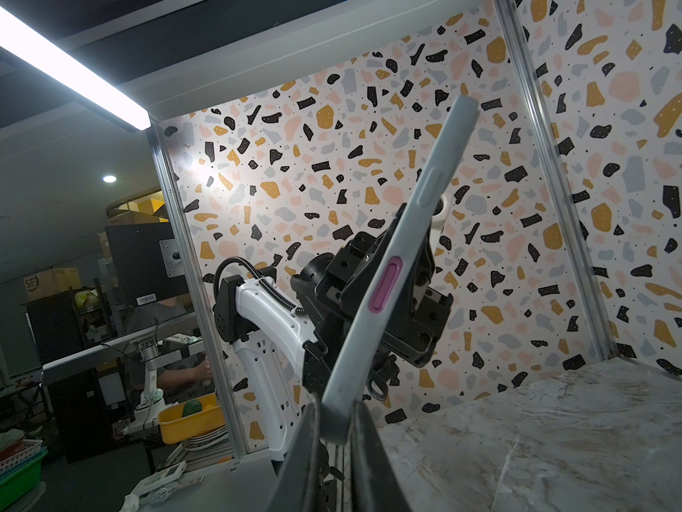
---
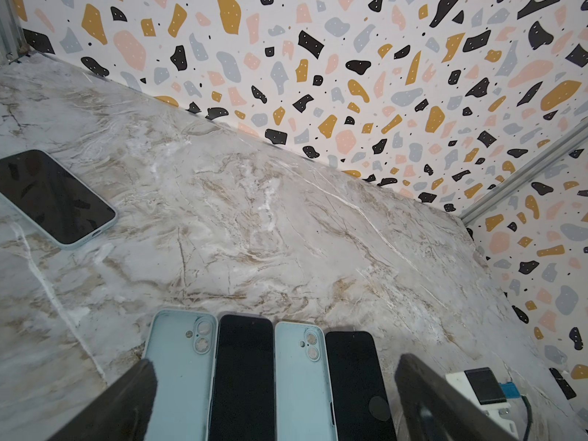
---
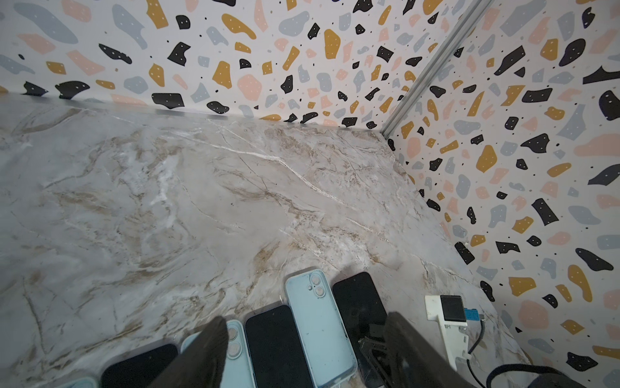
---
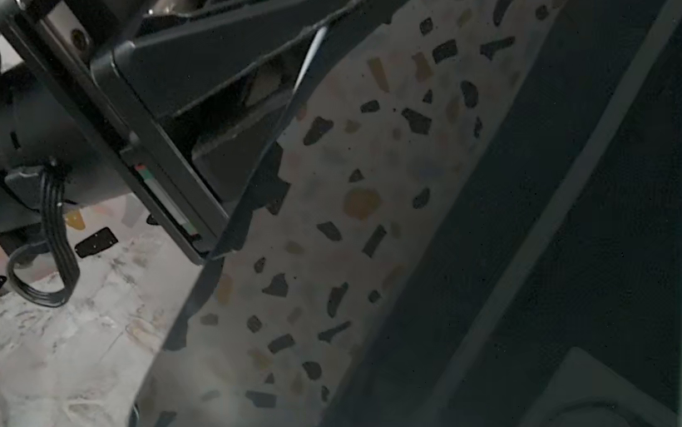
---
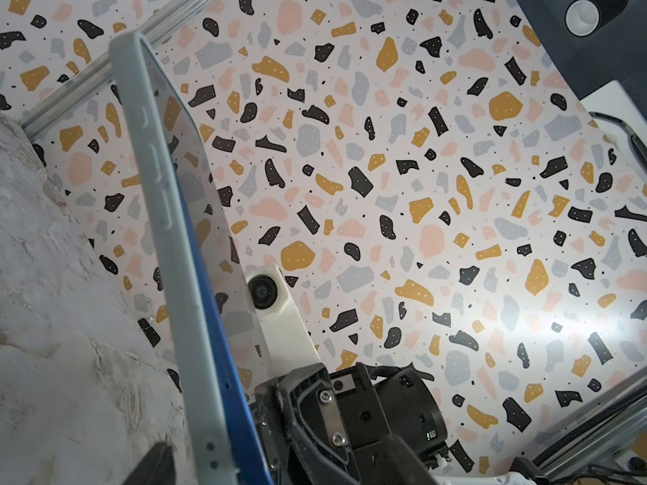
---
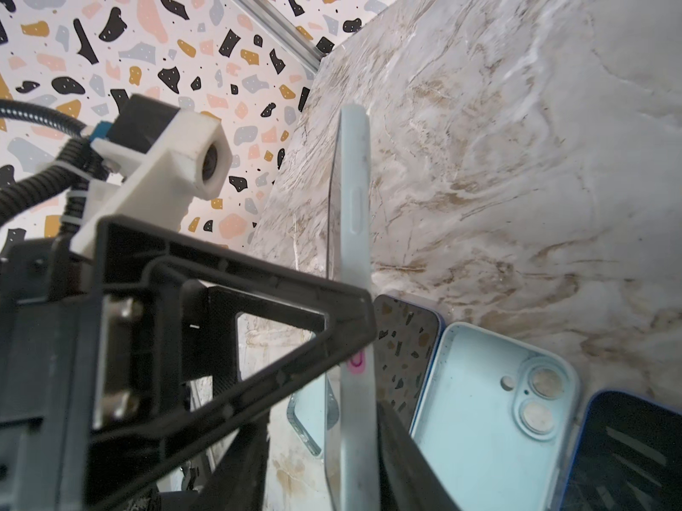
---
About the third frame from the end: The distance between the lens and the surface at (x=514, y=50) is 106 mm.
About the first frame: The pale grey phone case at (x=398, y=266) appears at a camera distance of 105 mm.
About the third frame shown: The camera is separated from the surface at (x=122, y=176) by 352 mm.
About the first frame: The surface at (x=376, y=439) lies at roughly 75 mm from the camera.
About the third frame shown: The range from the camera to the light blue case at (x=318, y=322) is 343 mm.
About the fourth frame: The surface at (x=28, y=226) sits 200 mm from the camera.
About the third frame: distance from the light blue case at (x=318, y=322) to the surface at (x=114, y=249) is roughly 308 mm
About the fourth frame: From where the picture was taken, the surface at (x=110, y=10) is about 148 mm away.
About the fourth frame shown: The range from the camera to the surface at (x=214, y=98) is 158 mm.
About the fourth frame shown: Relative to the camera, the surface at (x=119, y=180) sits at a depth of 172 mm.
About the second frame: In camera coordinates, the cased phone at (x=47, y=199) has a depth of 287 mm.
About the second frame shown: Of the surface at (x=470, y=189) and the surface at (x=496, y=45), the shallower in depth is the surface at (x=496, y=45).
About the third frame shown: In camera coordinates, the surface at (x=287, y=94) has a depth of 557 mm.
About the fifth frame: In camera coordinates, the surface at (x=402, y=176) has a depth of 736 mm.
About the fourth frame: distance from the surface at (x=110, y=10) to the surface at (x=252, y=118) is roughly 51 mm
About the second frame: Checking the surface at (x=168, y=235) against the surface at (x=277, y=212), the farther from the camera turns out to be the surface at (x=277, y=212).
